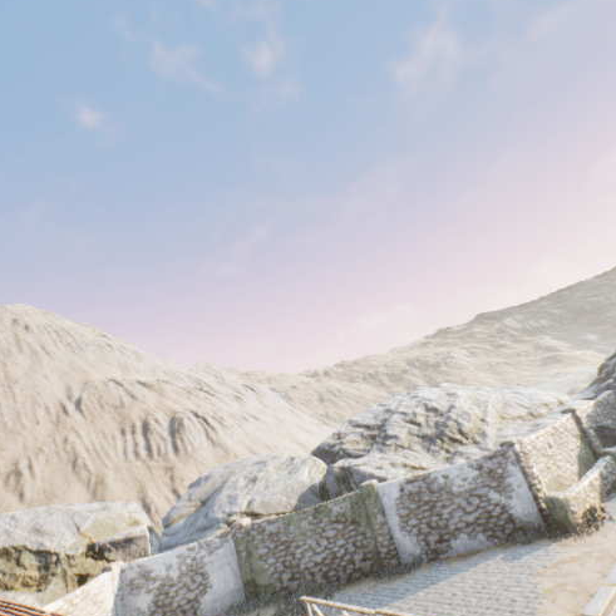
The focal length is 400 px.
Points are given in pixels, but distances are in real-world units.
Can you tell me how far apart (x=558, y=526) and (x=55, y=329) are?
8385cm

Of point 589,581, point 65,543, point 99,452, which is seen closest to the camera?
point 589,581

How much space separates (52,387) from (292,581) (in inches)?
2133

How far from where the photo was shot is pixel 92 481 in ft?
133

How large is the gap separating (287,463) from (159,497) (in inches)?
842

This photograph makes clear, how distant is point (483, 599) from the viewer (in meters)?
11.6

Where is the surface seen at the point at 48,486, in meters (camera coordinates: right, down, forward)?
(-24.77, 17.01, 39.60)

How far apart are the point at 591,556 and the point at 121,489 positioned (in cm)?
3947

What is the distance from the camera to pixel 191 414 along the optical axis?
51.8 meters

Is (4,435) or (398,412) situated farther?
(4,435)

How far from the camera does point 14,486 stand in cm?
3915

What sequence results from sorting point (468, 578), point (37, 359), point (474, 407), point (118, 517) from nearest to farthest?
point (468, 578) → point (118, 517) → point (474, 407) → point (37, 359)

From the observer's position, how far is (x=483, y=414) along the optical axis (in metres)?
25.3

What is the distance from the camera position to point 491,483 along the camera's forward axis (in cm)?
1548

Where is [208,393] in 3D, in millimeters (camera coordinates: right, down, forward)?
(-16292, 14088, 67273)

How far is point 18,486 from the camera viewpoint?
39.1 meters

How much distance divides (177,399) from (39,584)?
4072 centimetres

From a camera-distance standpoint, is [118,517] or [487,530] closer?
[487,530]

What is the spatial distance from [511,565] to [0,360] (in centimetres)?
7062

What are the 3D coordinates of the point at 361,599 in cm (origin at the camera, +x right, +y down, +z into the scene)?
(191, 1018, 1442)

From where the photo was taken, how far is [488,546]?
49.6ft

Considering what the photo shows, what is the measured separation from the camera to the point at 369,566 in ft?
53.7

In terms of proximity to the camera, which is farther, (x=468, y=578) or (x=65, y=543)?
(x=65, y=543)
